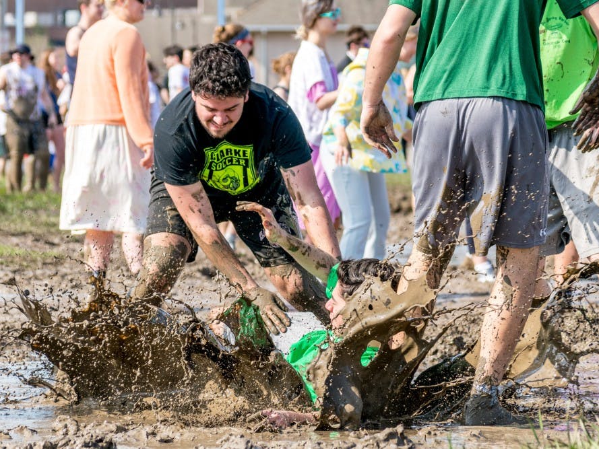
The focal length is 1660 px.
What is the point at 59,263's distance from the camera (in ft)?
43.1

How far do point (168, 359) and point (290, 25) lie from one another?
221 feet

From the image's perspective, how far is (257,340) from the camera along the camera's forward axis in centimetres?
739

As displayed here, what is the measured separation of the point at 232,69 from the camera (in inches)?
283

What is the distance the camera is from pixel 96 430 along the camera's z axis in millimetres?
6264

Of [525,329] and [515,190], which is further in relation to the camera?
[525,329]

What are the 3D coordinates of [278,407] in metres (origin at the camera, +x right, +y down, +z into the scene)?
(-0.09, 0.79, 7.16)

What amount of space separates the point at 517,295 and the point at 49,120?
1862 cm

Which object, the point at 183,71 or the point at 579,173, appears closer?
the point at 579,173

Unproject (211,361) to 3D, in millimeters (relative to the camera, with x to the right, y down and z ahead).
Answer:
(-393, 617, 7460)

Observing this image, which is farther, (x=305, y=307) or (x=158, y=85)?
(x=158, y=85)

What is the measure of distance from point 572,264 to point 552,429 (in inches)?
31.6

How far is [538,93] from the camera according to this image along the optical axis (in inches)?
255

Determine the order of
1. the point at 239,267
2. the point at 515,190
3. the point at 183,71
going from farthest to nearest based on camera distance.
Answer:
the point at 183,71 → the point at 239,267 → the point at 515,190

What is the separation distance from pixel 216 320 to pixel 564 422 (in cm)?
229

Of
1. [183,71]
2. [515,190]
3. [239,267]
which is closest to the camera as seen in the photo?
[515,190]

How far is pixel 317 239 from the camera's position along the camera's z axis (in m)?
7.80

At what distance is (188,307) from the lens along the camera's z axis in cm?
732

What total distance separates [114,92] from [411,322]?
4.33 m

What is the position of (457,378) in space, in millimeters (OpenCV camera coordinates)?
(683, 668, 7194)

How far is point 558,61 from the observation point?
785 centimetres

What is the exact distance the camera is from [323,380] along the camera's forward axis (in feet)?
21.5

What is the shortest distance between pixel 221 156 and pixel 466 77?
5.78ft
